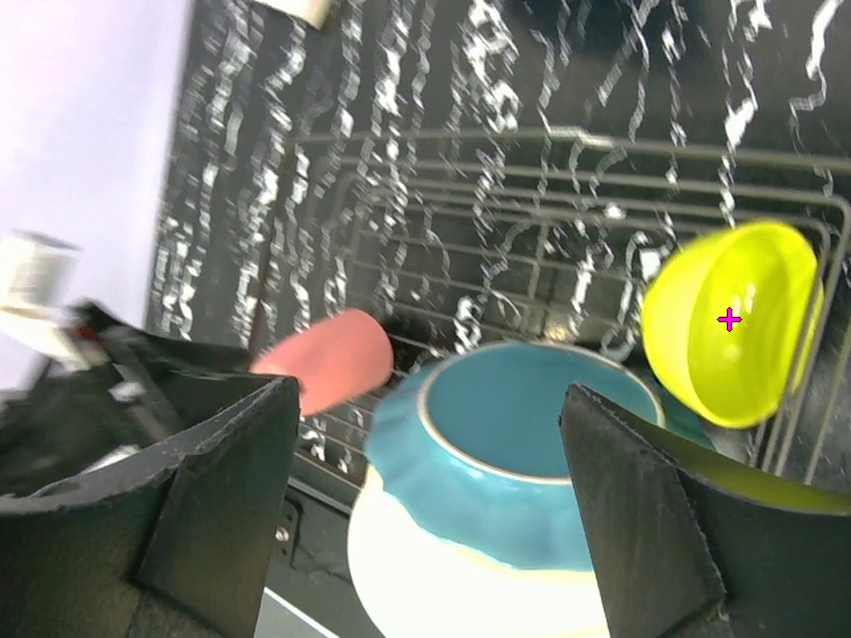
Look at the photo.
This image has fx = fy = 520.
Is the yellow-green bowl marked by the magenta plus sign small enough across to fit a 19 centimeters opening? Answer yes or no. Yes
